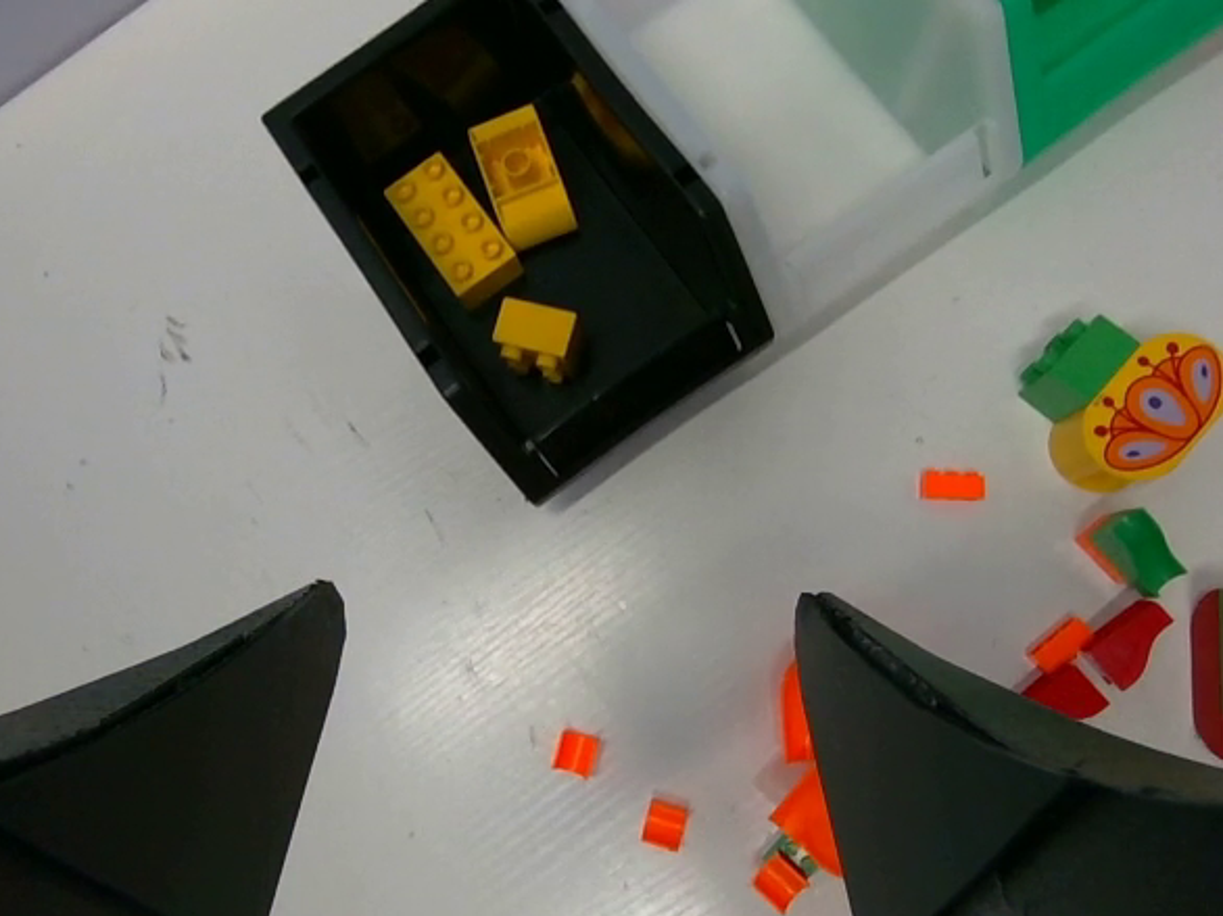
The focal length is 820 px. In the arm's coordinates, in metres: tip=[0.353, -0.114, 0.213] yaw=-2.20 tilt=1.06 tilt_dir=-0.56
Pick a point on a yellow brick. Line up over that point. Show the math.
Yellow brick: at (430, 199)
Going straight down, the gripper lands at: (650, 631)
Gap right in the image: about -0.095 m
Gap up in the image: about 0.190 m
Image right, in the arm's axes = (cos(yaw), sin(yaw)) = (cos(-2.20), sin(-2.20)) = (-0.589, -0.808)
Image up, in the arm's axes = (-sin(yaw), cos(yaw)) = (0.808, -0.589)
Move = gap right * image right + gap up * image up = -0.095 * (-0.589, -0.808) + 0.190 * (0.808, -0.589) = (0.209, -0.035) m
Target = tip + move = (0.353, -0.114) + (0.209, -0.035) = (0.562, -0.149) m
Length of the move = sqrt(0.209^2 + (-0.035)^2) = 0.212 m
Lined up before the move (within 0.02 m)? 0.212 >= 0.02, so no
